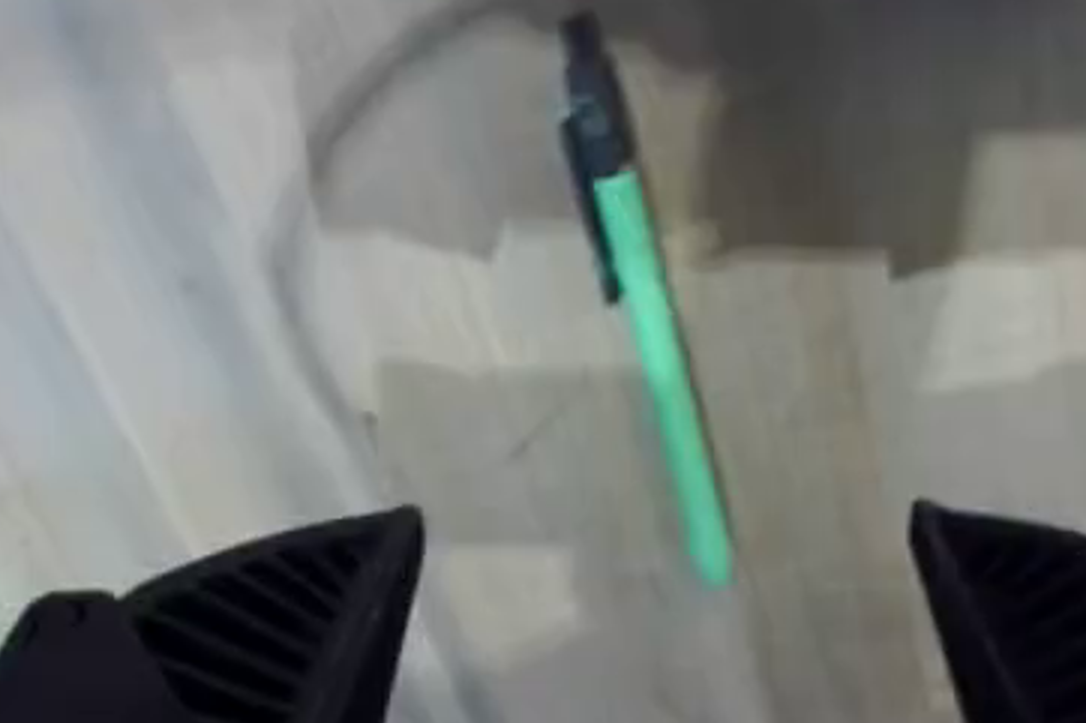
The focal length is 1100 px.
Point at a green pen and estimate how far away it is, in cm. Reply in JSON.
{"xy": [598, 142], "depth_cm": 23.9}
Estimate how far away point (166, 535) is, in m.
0.305
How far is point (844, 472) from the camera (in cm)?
28.3
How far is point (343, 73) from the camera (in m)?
0.244
